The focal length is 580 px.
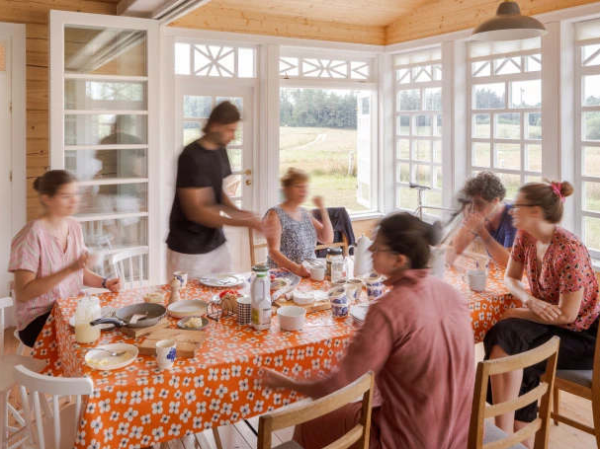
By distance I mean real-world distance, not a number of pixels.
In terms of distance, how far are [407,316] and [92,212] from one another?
3253 millimetres

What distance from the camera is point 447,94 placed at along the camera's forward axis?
5.30 m

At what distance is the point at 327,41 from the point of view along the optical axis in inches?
220

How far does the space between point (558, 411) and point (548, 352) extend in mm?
1542

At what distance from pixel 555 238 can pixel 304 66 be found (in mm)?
3744

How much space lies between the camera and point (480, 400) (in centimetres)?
162

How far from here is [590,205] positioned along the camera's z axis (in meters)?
4.36

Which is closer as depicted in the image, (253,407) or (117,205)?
(253,407)

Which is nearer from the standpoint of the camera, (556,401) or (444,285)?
(444,285)

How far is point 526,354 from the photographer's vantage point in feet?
5.54

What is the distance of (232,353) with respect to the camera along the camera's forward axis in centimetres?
191

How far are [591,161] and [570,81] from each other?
0.61m

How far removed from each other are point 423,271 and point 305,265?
1.34 meters

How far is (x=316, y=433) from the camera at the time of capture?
6.20ft

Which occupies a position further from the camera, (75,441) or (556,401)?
(556,401)

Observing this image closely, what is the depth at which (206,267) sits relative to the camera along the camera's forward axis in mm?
2910

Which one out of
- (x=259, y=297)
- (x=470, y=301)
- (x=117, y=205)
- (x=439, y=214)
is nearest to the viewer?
(x=259, y=297)

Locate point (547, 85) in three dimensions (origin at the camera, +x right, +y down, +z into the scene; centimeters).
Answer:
(185, -104, 441)

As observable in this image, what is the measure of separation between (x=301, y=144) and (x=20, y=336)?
378cm

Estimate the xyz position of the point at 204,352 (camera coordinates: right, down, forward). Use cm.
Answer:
(-32, 43, 192)

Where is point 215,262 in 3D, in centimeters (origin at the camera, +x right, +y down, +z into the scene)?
(-43, 20, 295)

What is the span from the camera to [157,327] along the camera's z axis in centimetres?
215

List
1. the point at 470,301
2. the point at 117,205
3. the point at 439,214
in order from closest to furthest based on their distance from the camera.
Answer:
the point at 470,301, the point at 117,205, the point at 439,214
